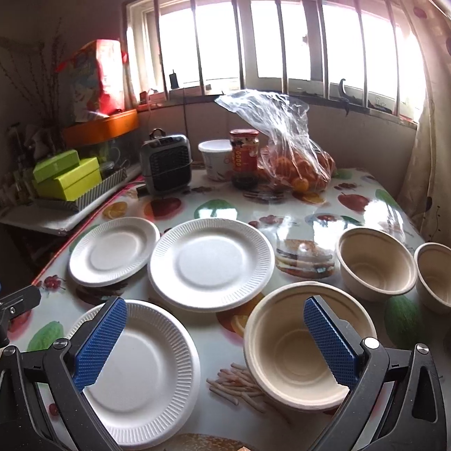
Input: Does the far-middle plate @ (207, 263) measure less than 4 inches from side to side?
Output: Nope.
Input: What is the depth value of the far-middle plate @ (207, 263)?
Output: 30 centimeters.
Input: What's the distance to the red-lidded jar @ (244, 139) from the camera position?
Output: The camera is 42 centimeters from the red-lidded jar @ (244, 139).
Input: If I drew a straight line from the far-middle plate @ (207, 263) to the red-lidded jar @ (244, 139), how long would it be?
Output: It's about 28 centimeters.
